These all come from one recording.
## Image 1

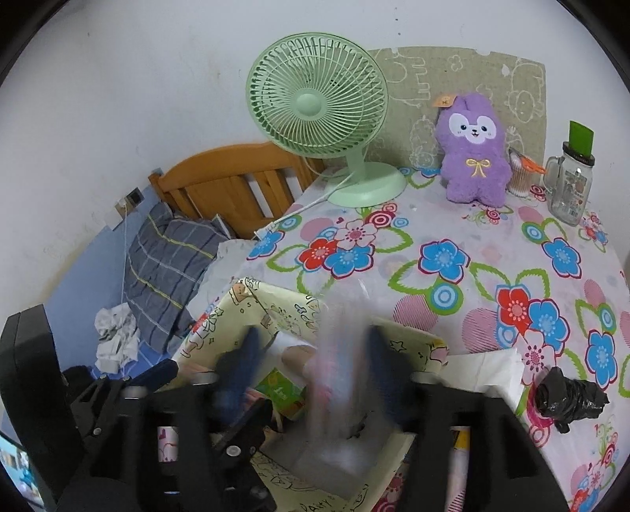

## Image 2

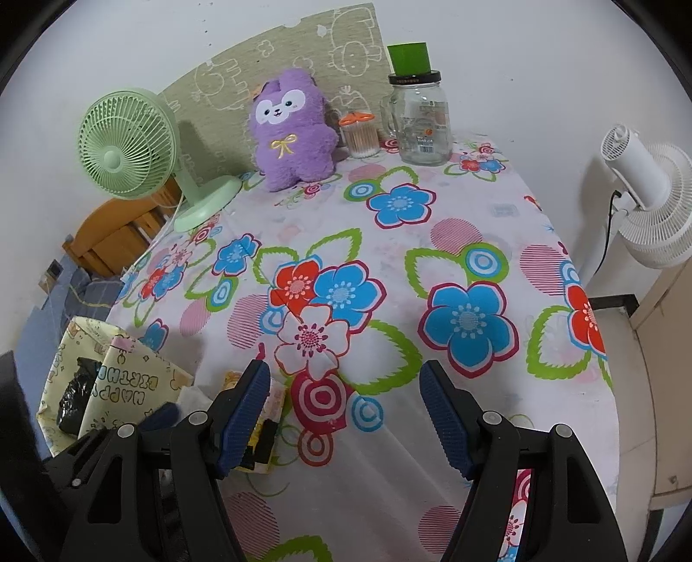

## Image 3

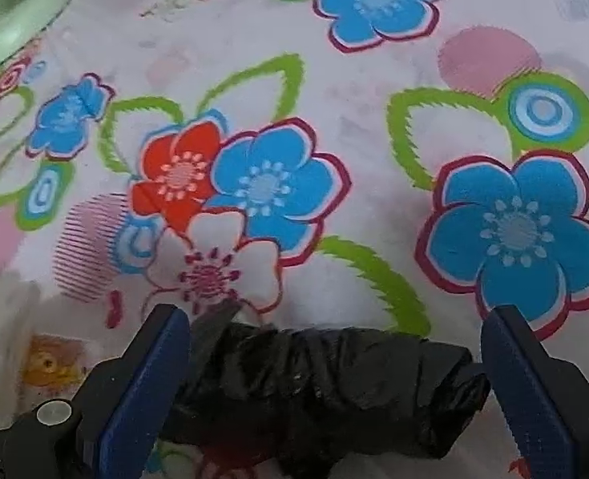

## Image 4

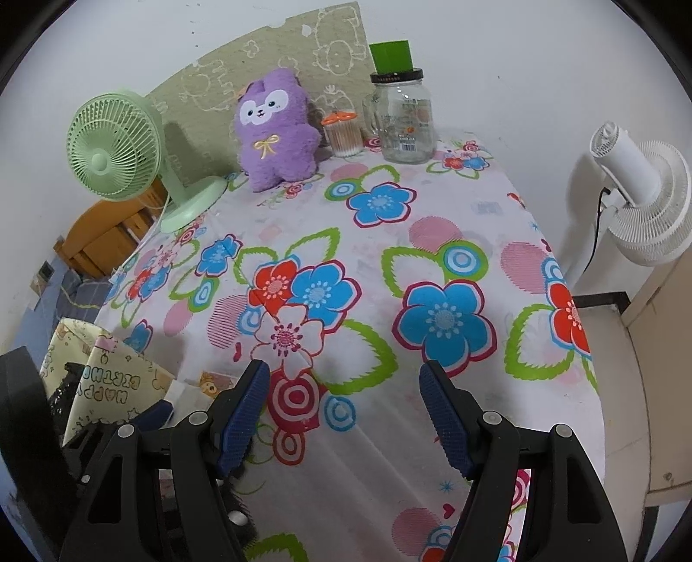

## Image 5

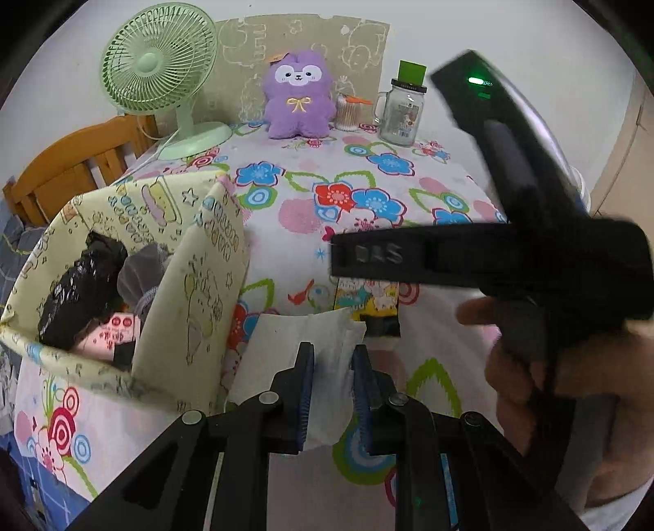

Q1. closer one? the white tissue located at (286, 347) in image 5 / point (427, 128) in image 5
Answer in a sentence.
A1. The white tissue located at (286, 347) in image 5 is the nearer one.

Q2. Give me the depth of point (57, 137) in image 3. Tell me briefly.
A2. About 11.8 inches from the camera.

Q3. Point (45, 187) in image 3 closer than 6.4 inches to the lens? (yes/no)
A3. no

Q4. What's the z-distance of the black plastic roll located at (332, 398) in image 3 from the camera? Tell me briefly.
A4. 5.7 inches, roughly.

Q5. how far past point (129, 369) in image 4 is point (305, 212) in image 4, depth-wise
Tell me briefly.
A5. Roughly 6.4 inches.

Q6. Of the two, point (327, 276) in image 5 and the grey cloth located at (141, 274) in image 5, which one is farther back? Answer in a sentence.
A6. Point (327, 276) in image 5, it's more distant.

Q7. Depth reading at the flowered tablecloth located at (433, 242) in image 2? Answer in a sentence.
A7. It's about 9.9 inches away.

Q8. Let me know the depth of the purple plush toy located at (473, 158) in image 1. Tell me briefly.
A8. Somewhere near 12.2 inches.

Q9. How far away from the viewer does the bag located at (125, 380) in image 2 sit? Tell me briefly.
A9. Around 6.0 inches.

